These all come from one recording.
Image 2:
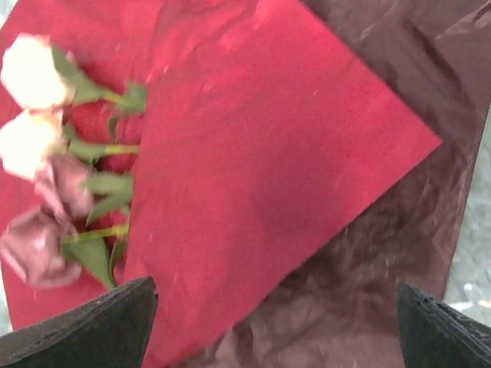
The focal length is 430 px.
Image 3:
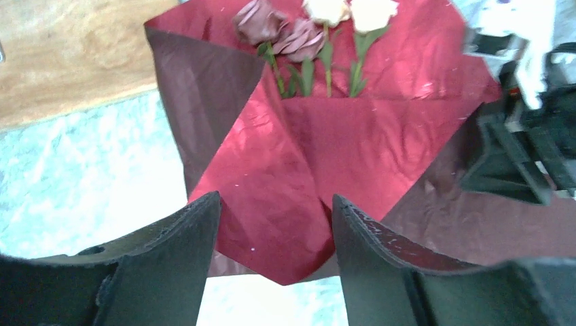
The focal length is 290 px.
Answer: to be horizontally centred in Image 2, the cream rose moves right.
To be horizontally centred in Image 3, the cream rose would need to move left.
